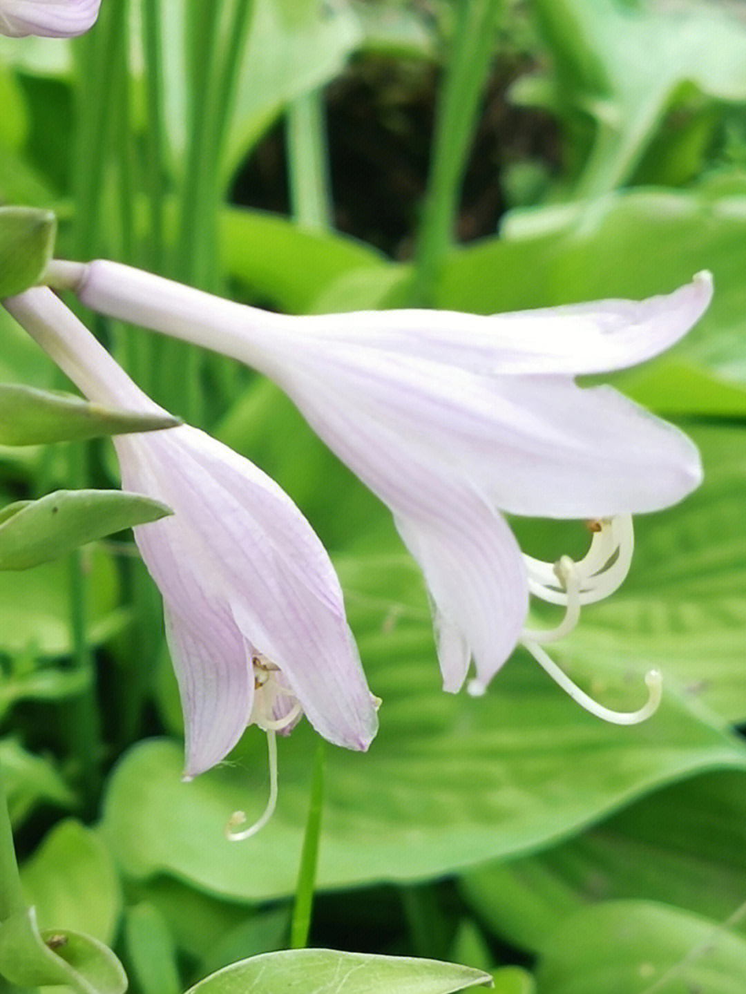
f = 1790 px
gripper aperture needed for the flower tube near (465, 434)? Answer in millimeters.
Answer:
26 millimeters.
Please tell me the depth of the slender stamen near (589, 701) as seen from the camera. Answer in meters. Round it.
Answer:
0.13 meters.
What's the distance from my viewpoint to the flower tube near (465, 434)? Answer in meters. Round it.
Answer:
0.12 meters.
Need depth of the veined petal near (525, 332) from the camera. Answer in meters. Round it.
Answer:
0.12 meters.
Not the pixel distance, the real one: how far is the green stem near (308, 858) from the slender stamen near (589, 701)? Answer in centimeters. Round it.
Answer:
3 centimeters.
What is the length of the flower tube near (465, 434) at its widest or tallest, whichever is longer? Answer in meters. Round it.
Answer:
0.05 meters.
